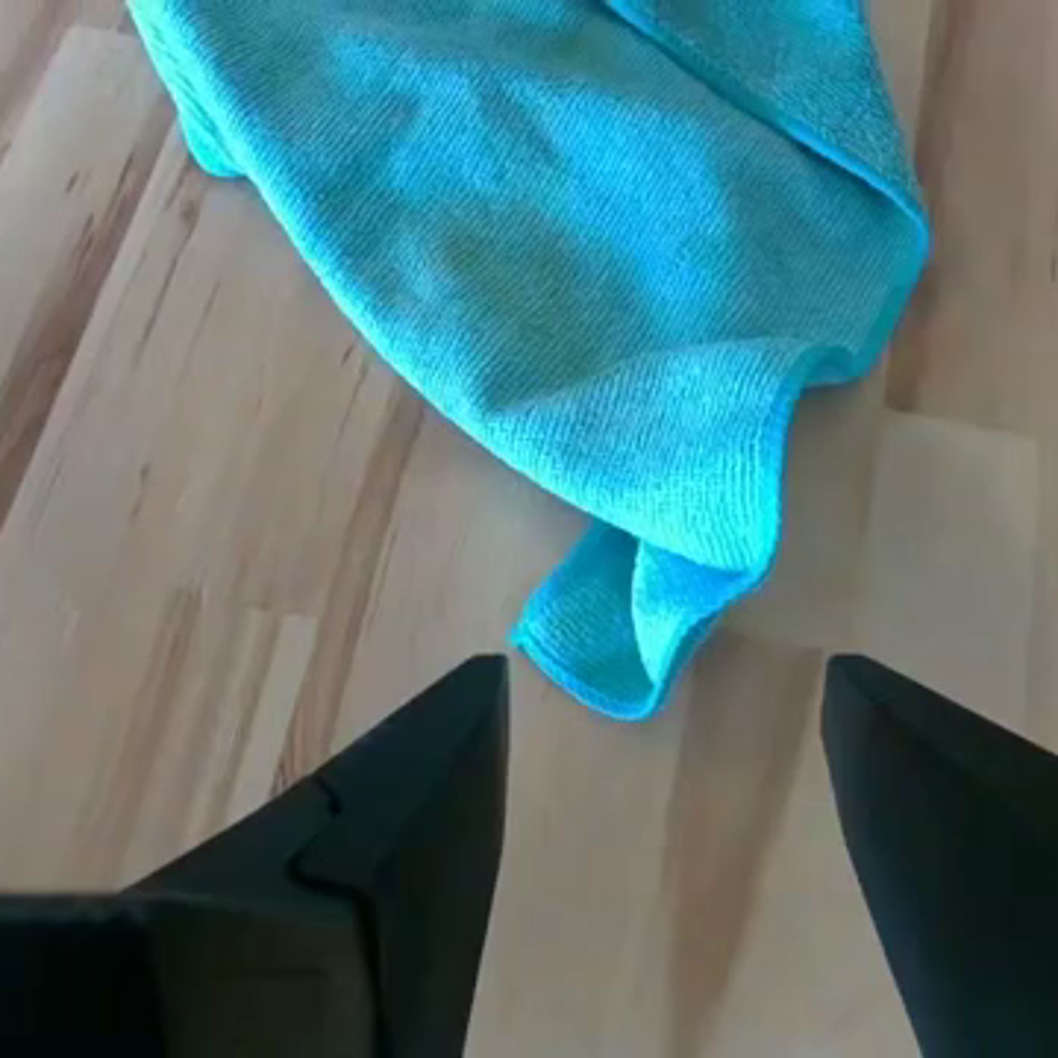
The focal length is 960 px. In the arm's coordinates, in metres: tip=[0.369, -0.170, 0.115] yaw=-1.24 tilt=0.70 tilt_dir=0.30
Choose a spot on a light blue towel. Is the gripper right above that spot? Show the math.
Light blue towel: at (583, 186)
Spot straight below the gripper: (623, 795)
Error right in the image ≈ -0.011 m
Error up in the image ≈ 0.166 m
Image right, in the arm's axes = (cos(yaw), sin(yaw)) = (cos(-1.24), sin(-1.24)) = (0.325, -0.946)
Image up, in the arm's axes = (-sin(yaw), cos(yaw)) = (0.946, 0.325)
Move = error right × image right + error up × image up = -0.011 × (0.325, -0.946) + 0.166 × (0.946, 0.325) = (0.153, 0.064) m
New position = tip + move = (0.369, -0.170) + (0.153, 0.064) = (0.522, -0.106) m
Distance to move = √(0.153² + 0.064²) = 0.166 m
Lined up (within 0.02 m)? 0.166 ≥ 0.02, so no
